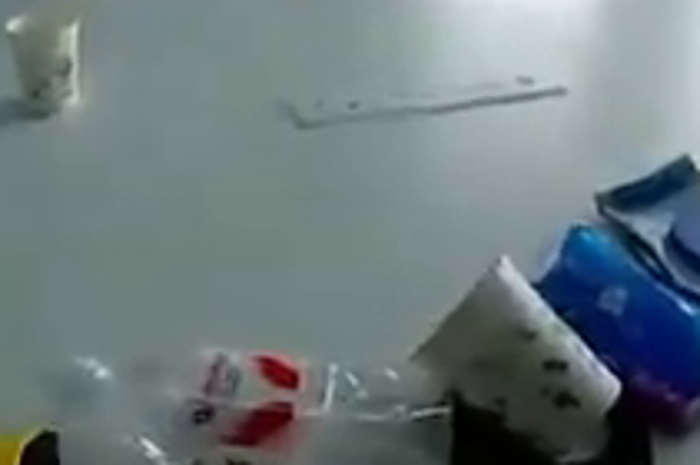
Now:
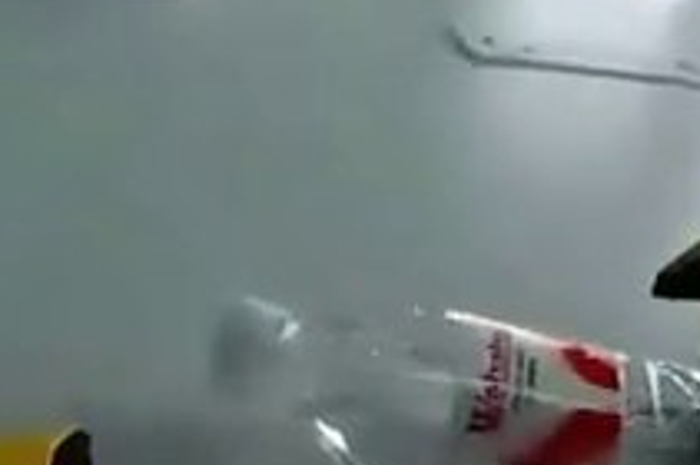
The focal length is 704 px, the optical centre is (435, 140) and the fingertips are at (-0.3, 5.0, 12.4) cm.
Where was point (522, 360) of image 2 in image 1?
[231, 374]
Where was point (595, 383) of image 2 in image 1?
[278, 384]
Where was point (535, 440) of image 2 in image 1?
[240, 426]
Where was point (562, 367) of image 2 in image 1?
[256, 375]
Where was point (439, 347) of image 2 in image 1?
[183, 372]
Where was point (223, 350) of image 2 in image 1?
[63, 397]
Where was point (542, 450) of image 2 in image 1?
[245, 432]
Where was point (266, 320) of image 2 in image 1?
[85, 371]
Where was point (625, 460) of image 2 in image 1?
[317, 438]
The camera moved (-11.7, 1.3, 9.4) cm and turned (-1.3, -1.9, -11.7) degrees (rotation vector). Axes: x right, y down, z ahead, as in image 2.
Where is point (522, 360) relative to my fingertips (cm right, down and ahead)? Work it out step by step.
Match in image 1: (231, 374)
Lens distortion: too large to triangulate
Depth ≈ 18.5 cm
Right of the camera ≈ 2.4 cm
Down from the camera ≈ 6.0 cm
From the fingertips = (right, down, depth) − fingertips = (2.4, 6.0, 18.5) − (-0.3, 5.0, 12.4) = (2.7, 1.0, 6.1) cm
Would the fingertips close on that exact spot? no
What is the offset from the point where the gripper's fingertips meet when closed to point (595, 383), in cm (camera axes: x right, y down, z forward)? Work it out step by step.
Match in image 1: (278, 384)
Lens distortion: too large to triangulate
Depth ≈ 18.3 cm
Right of the camera ≈ 4.4 cm
Down from the camera ≈ 6.7 cm
From the fingertips = (right, down, depth) − fingertips = (4.4, 6.7, 18.3) − (-0.3, 5.0, 12.4) = (4.7, 1.7, 5.9) cm
Would the fingertips close on that exact spot? no
